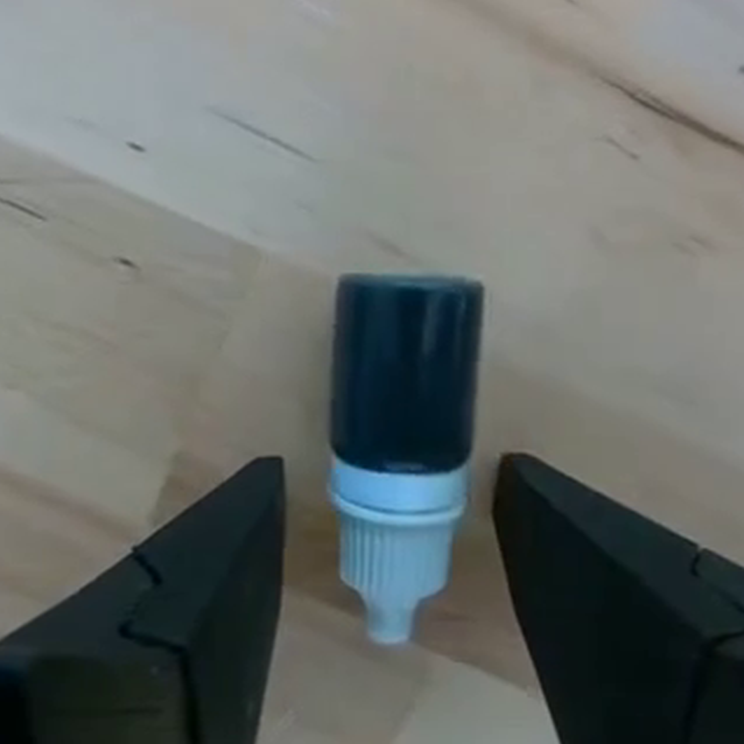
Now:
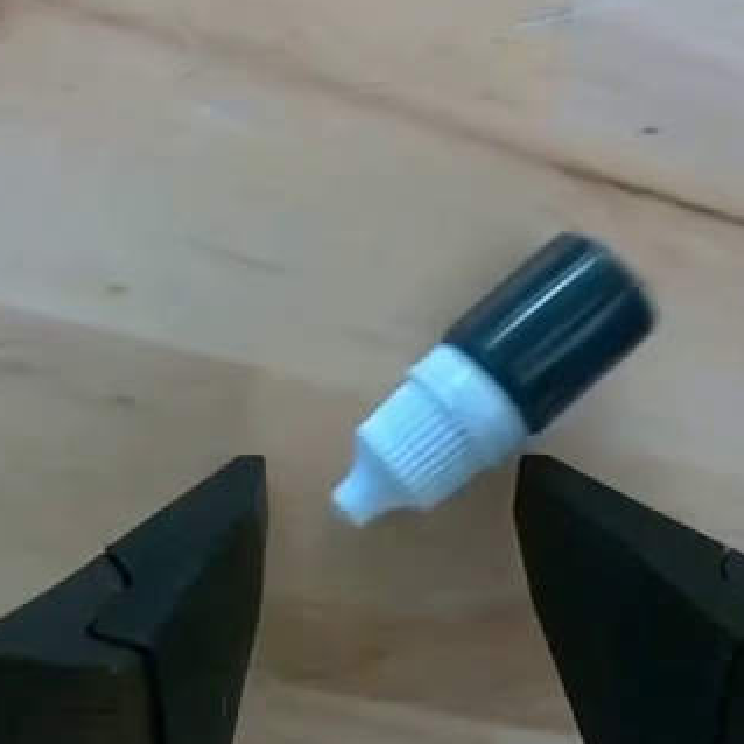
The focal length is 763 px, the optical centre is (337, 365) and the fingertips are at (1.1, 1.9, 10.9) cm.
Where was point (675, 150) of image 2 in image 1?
out of view
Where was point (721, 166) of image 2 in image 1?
out of view
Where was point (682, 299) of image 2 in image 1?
[738, 269]
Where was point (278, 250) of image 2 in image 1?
[306, 133]
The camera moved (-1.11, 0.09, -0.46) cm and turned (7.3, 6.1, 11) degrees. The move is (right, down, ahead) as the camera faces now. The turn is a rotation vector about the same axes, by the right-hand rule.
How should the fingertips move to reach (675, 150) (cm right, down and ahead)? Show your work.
Same point in image 1: out of view, so can't triangulate
Depth by eye ≈ 11.5 cm
Right of the camera = (x - centre x) * depth / focal length = (675 - 337) * 11.5 / 763 = 5.1 cm
Down from the camera = (y - centre y) * depth / focal length = (150 - 365) * 11.5 / 763 = -3.2 cm
Offset = (right, down, depth) - fingertips = (5.1, -3.2, 11.5) - (1.1, 1.9, 10.9) = (4.0, -5.1, 0.6) cm
Between the fingers? no
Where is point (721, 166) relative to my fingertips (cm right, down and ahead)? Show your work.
Same point in image 1: out of view, so can't triangulate
Depth by eye ≈ 11.6 cm
Right of the camera = (x - centre x) * depth / focal length = (721 - 337) * 11.6 / 763 = 5.8 cm
Down from the camera = (y - centre y) * depth / focal length = (166 - 365) * 11.6 / 763 = -3.0 cm
Offset = (right, down, depth) - fingertips = (5.8, -3.0, 11.6) - (1.1, 1.9, 10.9) = (4.7, -4.9, 0.7) cm
Between the fingers? no
